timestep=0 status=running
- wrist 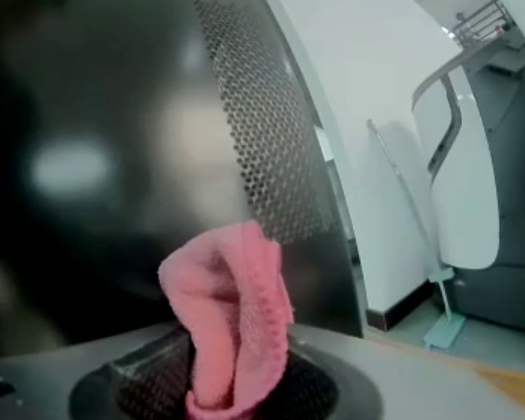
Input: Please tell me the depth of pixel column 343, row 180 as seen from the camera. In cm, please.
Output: 108.3 centimeters.
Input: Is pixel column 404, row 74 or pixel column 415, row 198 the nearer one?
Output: Pixel column 415, row 198.
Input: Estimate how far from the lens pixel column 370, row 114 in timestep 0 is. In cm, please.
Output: 114.6 centimeters.
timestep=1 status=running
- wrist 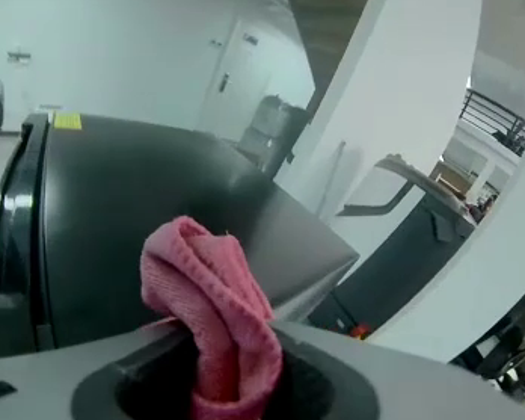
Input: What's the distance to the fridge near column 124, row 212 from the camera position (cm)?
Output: 18.7 centimeters.
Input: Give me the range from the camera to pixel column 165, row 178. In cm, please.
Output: 26.9 centimeters.
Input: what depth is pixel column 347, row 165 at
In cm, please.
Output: 151.6 centimeters.
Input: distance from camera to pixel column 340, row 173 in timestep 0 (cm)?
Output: 109.1 centimeters.
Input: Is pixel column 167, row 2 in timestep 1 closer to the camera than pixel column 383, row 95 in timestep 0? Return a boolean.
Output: False
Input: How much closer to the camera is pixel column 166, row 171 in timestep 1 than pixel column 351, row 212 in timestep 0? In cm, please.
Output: 80.0 centimeters.
